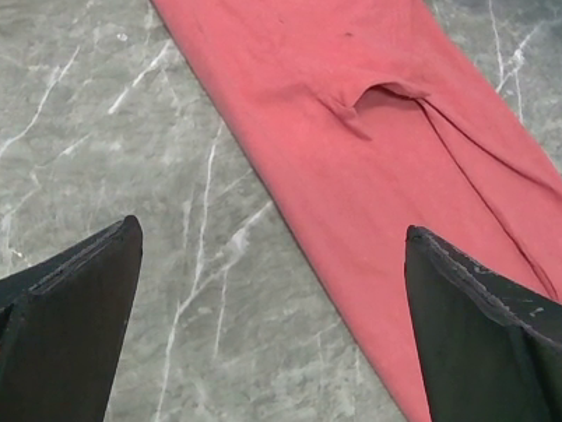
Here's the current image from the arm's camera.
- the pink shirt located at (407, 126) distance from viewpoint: 47.8 cm.
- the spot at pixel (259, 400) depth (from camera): 36.7 cm.
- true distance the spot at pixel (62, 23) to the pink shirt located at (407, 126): 29.3 cm.
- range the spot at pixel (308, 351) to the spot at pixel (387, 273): 8.7 cm.
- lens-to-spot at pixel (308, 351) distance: 38.9 cm.
